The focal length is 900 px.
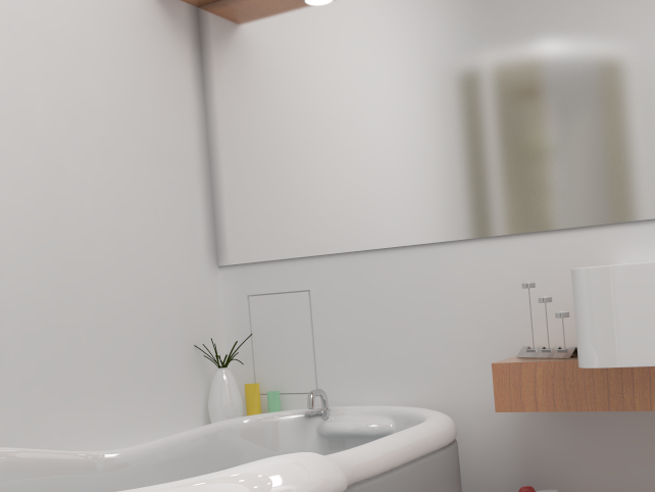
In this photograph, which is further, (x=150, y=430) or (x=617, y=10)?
(x=150, y=430)

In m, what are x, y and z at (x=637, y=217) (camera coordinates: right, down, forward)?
(0.82, -0.07, 2.45)

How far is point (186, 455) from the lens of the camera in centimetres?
239

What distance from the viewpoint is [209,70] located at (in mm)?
3091

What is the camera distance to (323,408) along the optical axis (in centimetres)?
272

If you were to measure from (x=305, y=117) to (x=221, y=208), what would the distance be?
16.8 inches

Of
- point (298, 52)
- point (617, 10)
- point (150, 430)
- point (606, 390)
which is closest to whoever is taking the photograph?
point (606, 390)

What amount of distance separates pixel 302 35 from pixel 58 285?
3.74ft

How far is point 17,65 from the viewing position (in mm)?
2345

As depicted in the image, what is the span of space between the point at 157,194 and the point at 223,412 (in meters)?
0.72

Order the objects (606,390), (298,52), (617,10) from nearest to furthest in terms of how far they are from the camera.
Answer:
(606,390) → (617,10) → (298,52)

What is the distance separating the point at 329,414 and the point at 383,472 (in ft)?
2.50

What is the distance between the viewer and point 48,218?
238cm

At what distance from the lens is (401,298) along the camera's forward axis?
109 inches

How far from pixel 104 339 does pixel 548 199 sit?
1.30 m

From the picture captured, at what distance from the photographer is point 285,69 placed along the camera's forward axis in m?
2.96

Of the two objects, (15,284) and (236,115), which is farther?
(236,115)

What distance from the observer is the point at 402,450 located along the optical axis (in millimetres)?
2067

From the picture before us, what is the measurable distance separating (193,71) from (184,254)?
63 cm

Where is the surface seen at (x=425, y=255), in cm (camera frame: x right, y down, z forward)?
(29, 3, 273)

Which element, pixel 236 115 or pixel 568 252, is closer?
pixel 568 252

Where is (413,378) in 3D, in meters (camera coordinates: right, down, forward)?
(0.26, 0.40, 2.74)

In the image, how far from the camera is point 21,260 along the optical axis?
7.48 ft
